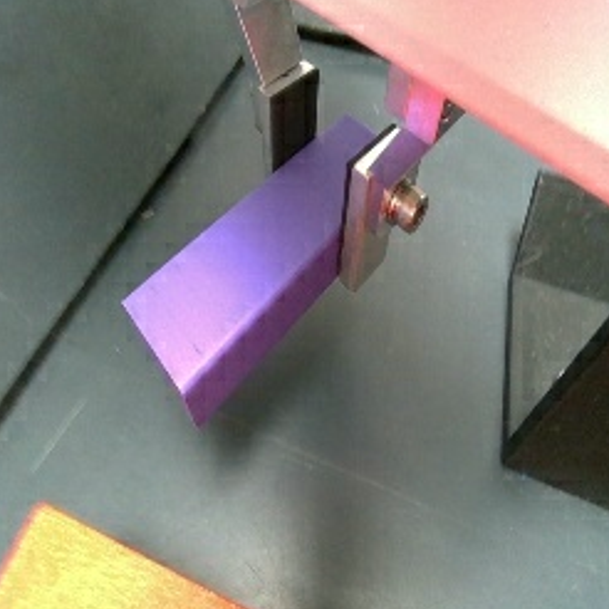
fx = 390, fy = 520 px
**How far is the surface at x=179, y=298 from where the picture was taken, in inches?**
4.3 in

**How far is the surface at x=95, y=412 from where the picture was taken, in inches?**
6.8 in

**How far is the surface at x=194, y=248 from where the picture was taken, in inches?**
4.7 in

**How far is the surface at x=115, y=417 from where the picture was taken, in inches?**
6.8 in

